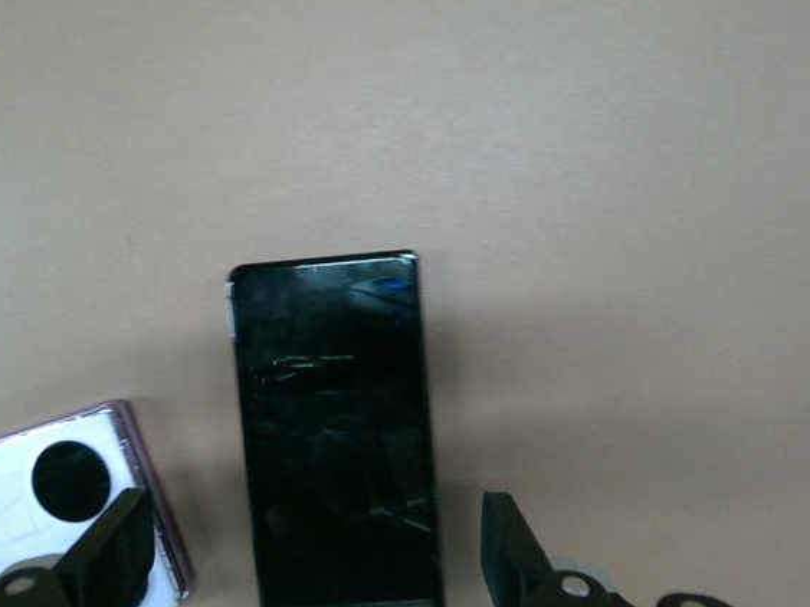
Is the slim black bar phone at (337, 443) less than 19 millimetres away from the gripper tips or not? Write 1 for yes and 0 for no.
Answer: 0
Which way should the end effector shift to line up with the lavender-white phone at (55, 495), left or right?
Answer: left
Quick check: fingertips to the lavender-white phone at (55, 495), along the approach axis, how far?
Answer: 4.5 centimetres
